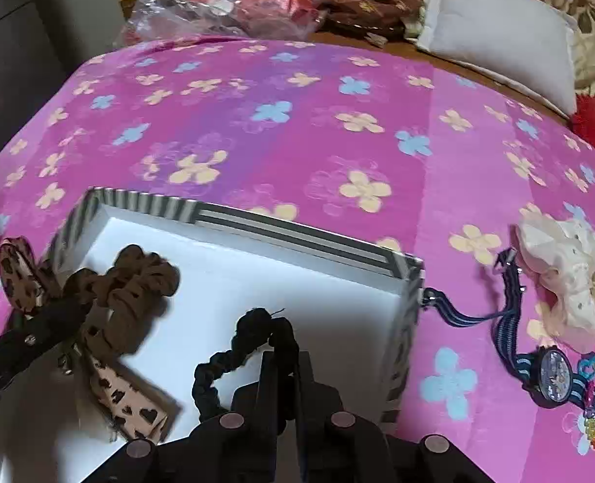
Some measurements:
How far is the bow scrunchie at pixel column 130, row 290 from where the picture was taken? Answer in centimetres. Number only.
14.3

Depth to point column 93, row 425, please. Answer in centimetres. Number only.
11.4

The bed at pixel column 277, row 134 is how far from the camera? Answer in centimetres. Number only.
25.7

I want the depth gap: how far behind point column 83, row 203 is point column 341, row 165? Answer in centimetres. Number only.
5.7

How far from the camera would you say the box at pixel column 306, row 232 is? Answer in centimetres. Number only.
15.2

How far apart, point to point, are the bed at pixel column 277, row 134 and the bow scrunchie at pixel column 130, row 290? Answer in centimetres. Number only.
18.1

